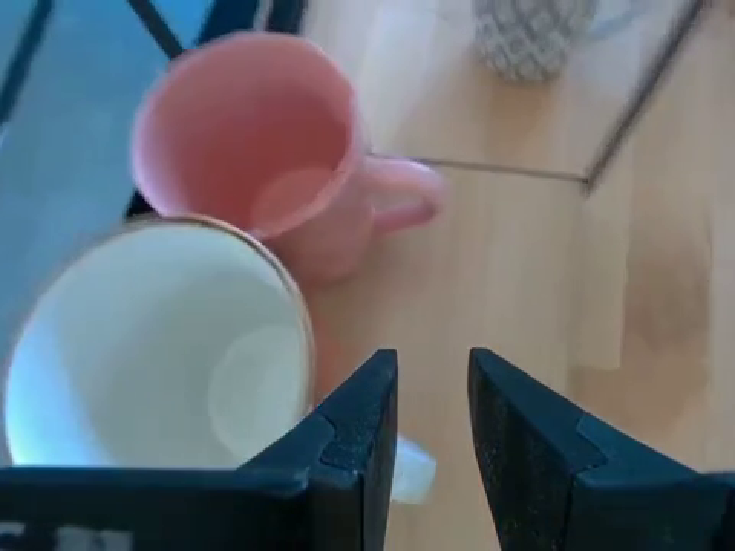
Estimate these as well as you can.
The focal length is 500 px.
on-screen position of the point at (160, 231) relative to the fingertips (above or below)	above
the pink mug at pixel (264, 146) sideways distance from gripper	left: 66 mm
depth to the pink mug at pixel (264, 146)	227 mm
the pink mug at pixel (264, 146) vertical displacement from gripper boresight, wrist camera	up: 36 mm
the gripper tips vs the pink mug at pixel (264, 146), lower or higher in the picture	lower
